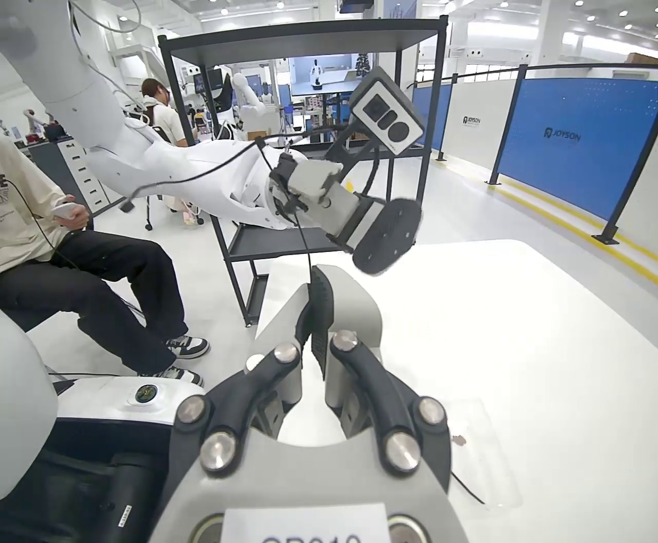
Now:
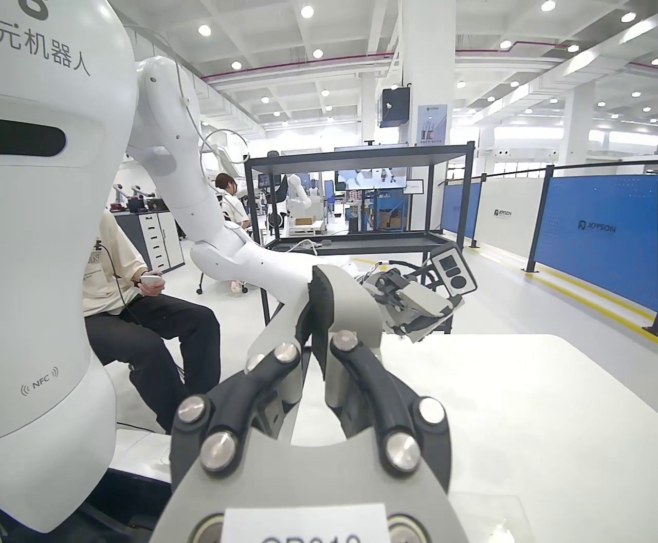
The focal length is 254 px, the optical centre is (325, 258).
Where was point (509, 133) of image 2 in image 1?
[483, 30]
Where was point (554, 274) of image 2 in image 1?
[515, 186]
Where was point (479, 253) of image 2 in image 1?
[445, 166]
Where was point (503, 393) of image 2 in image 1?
[466, 300]
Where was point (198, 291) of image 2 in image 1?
[147, 227]
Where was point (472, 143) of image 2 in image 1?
[444, 19]
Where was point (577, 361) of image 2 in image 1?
[538, 265]
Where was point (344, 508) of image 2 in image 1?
on the gripper
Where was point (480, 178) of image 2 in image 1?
[451, 79]
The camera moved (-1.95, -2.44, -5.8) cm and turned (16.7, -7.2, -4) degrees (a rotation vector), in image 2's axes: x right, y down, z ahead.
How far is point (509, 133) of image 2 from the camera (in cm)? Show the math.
In image 1: (483, 30)
Lens distortion: too large to triangulate
Depth by eye ~ 303.6 cm
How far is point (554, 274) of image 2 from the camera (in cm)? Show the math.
In image 1: (515, 186)
Lens distortion: too large to triangulate
Depth by eye ~ 151.7 cm
